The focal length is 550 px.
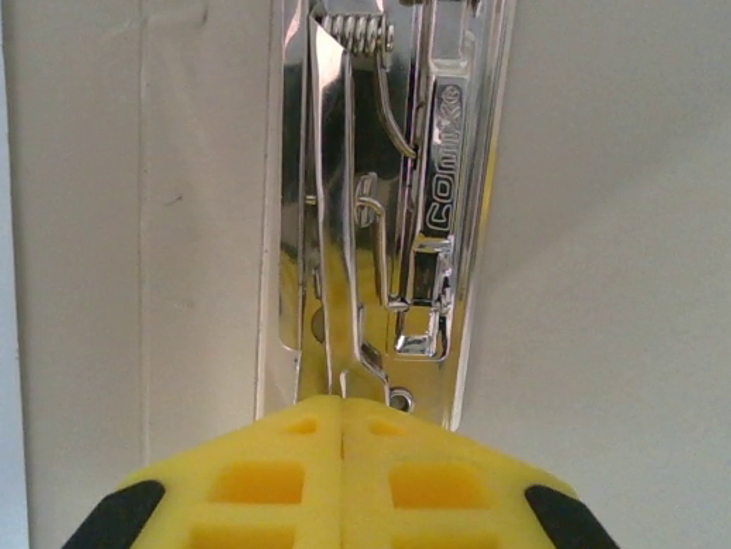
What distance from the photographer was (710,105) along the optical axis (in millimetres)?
91

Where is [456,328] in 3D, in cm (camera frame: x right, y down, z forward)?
(1.5, 0.9, 9.5)

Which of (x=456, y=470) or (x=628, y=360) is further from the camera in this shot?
(x=628, y=360)

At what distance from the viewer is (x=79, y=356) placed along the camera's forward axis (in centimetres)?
9.0

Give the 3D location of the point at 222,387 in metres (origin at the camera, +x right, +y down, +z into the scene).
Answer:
(-0.024, 0.019, 0.093)

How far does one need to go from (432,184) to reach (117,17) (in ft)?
0.176

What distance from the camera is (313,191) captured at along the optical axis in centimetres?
8.7

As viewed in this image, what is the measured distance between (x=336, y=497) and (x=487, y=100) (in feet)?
0.201

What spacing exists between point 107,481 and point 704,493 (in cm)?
11.0

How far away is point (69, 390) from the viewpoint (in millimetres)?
91

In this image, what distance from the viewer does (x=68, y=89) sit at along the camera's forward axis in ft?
0.263

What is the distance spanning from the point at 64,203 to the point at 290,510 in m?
0.059

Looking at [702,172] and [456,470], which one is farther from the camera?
[702,172]

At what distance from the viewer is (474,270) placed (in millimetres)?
93

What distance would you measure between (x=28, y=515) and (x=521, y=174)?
0.338ft

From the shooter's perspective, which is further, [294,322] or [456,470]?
[294,322]

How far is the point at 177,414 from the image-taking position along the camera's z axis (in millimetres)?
94

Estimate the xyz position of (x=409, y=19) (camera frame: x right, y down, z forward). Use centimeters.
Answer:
(0.7, -3.8, 8.1)

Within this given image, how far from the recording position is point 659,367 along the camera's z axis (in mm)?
101

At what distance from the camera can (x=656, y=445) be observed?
10.5cm
